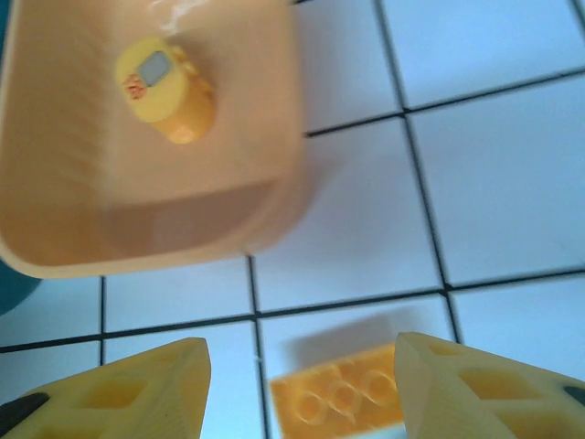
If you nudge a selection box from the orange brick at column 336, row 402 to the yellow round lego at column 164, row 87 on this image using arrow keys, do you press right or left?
left
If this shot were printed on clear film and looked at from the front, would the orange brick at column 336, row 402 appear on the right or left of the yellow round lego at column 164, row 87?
right
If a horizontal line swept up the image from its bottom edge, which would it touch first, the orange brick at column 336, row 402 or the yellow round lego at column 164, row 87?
the orange brick
